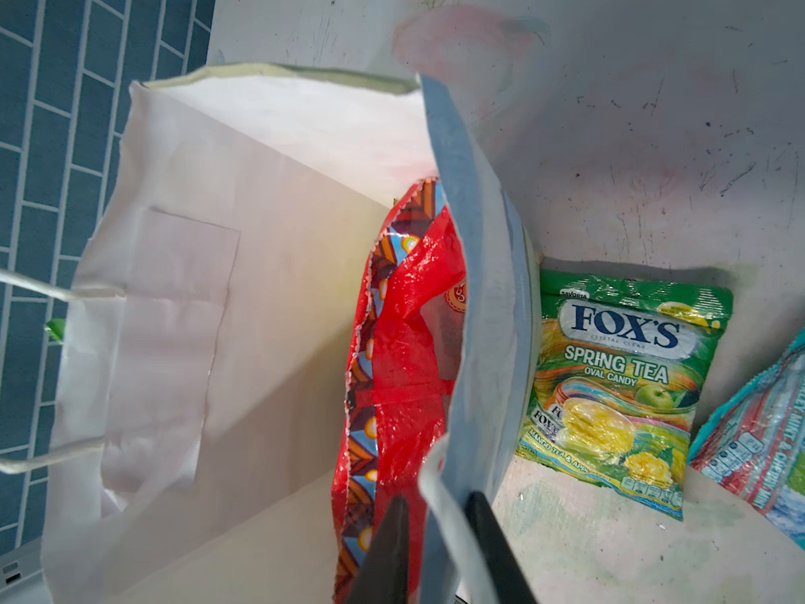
Prompt: Is the paper bag @ (203, 314) left or right of the robot hand? Answer in JSON.
Response: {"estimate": "left"}

Prompt: Tell me the up/down offset of the paper bag @ (203, 314) relative to the end effector's line of sight in the wrist image. In centimeters, please. Answer in JSON. Count down as positive.
Response: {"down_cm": -1.3}

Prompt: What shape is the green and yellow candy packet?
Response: Roughly rectangular

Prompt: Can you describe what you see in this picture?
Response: I see an open white paper bag with a red package inside it, next to a green and yellow candy packet and another partly visible blue and red packet on a pale, marked surface.

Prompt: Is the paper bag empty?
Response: No, a red package is inside

Prompt: What is the remaining forward travel for the fingers to reach the paper bag @ (203, 314), in centimeters? Answer in JSON.
Response: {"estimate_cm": 8.9}

